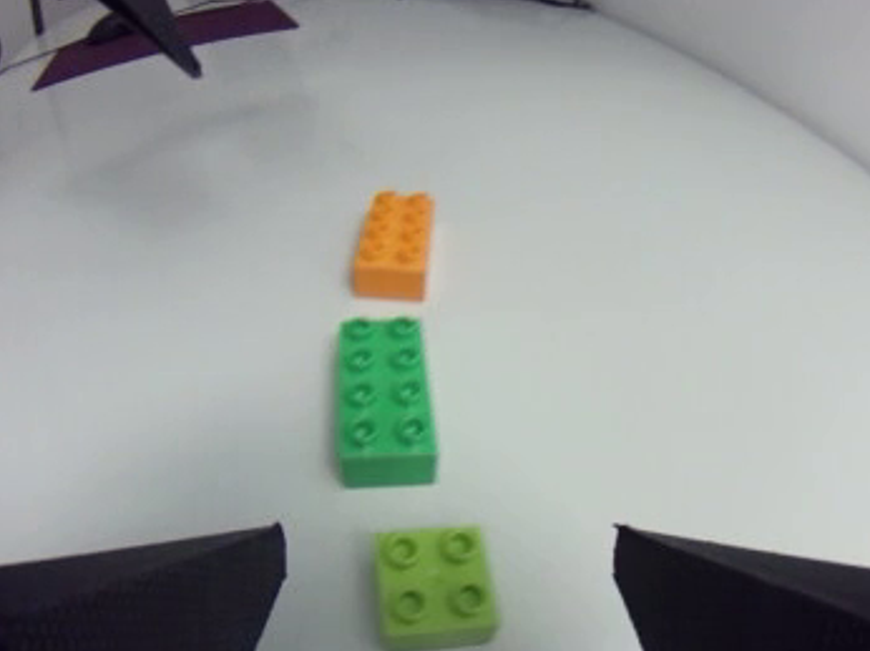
The physical width of the orange brick near column 390, row 245 comes out to three centimetres.
The distance from the camera to the orange brick near column 390, row 245 is twenty-five centimetres.
In this image, the depth of the green brick near column 380, row 400 is roughly nineteen centimetres.
From the lens, the lime brick near column 438, row 586 is about fifteen centimetres away.
